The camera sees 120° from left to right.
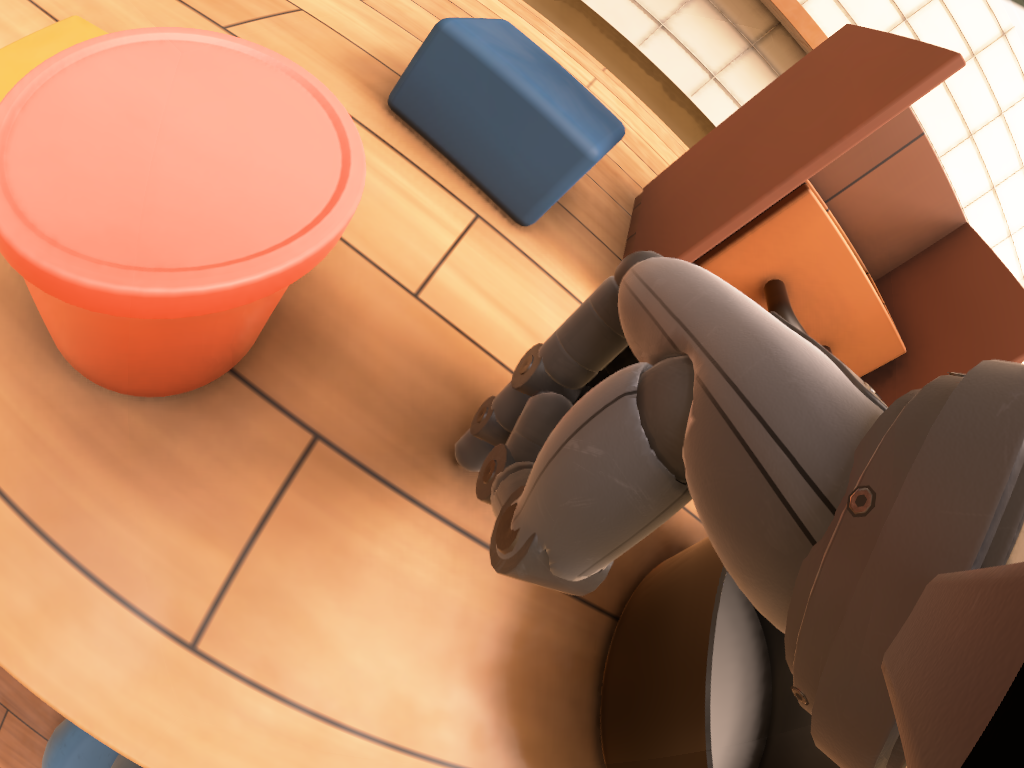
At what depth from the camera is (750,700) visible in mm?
215

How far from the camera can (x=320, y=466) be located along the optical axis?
14.8 centimetres

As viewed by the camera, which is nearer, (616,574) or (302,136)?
(302,136)

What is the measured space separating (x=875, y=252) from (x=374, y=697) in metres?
0.500

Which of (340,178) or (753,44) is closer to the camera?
(340,178)

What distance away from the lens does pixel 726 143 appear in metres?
0.311

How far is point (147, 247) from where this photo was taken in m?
0.074

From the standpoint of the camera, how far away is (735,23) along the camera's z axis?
33.45 inches

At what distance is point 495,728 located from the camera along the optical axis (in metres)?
0.139

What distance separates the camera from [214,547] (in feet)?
0.381

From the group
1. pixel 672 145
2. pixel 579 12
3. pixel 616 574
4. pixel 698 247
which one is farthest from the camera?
pixel 579 12

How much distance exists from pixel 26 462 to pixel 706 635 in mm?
213

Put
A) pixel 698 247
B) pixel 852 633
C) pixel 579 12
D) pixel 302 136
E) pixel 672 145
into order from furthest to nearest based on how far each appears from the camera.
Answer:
pixel 579 12
pixel 672 145
pixel 698 247
pixel 302 136
pixel 852 633

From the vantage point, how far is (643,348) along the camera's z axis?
10.5 cm

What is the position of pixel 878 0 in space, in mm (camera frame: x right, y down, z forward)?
(860, -900, 659)

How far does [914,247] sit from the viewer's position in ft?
1.111

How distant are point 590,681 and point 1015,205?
5.516 ft

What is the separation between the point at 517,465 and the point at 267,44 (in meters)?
0.283

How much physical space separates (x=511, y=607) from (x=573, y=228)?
24.5 centimetres

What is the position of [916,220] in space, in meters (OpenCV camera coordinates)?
(0.369, -0.149, 0.322)

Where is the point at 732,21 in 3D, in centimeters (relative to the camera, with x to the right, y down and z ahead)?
(52.0, -85.4, 84.9)

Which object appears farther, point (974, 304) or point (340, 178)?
point (974, 304)

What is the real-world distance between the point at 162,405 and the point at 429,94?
8.39 inches
